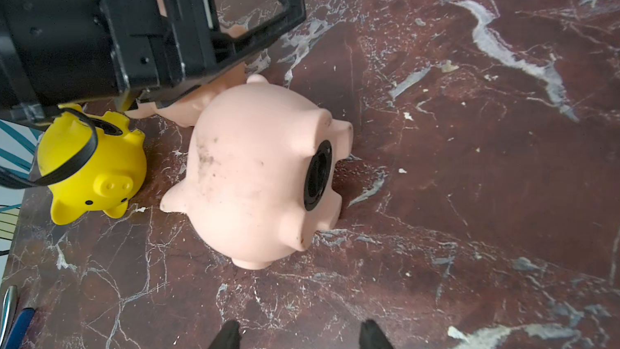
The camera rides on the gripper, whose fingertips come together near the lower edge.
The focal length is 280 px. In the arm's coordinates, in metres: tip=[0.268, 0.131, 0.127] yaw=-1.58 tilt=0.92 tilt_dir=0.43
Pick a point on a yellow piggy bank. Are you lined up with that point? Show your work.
Yellow piggy bank: pixel (103, 187)
Where the gripper would land if lowered vertically: (381, 308)
Gap right in the image ≈ -0.272 m
Gap up in the image ≈ 0.102 m
Image right, in the arm's axes = (cos(yaw), sin(yaw)) = (cos(-1.58), sin(-1.58)) = (-0.009, -1.000)
Image up, in the arm's axes = (-sin(yaw), cos(yaw)) = (1.000, -0.009)
Move = gap right × image right + gap up × image up = -0.272 × (-0.009, -1.000) + 0.102 × (1.000, -0.009) = (0.104, 0.271) m
Target = tip + move = (0.268, 0.131) + (0.104, 0.271) = (0.372, 0.402) m
Distance to move = √(0.104² + 0.271²) = 0.290 m
Lined up (within 0.02 m)? 0.290 ≥ 0.02, so no
